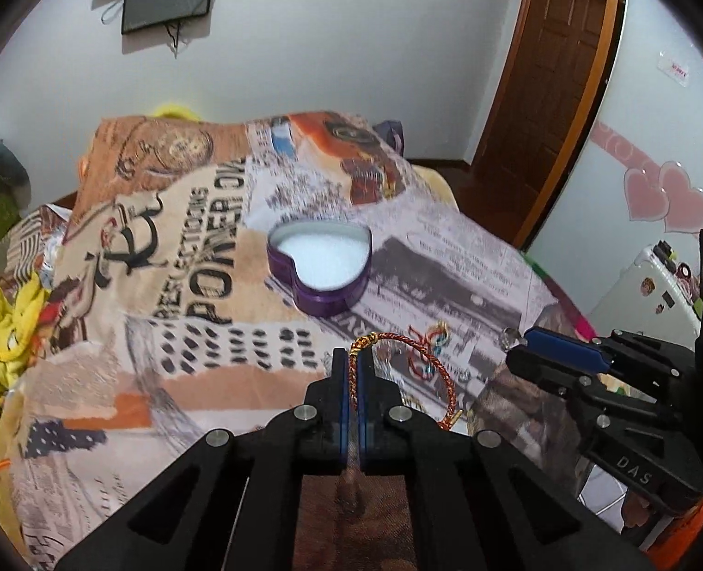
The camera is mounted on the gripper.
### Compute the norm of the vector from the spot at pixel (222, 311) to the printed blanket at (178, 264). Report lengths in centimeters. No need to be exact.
Approximately 8cm.

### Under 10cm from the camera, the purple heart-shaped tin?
no

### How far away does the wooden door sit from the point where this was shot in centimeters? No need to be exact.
Approximately 121cm.

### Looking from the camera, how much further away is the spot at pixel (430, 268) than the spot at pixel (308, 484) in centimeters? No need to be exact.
Around 17cm, I think.

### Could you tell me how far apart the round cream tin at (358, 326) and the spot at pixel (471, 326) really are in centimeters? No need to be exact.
I can't find the round cream tin in this picture.

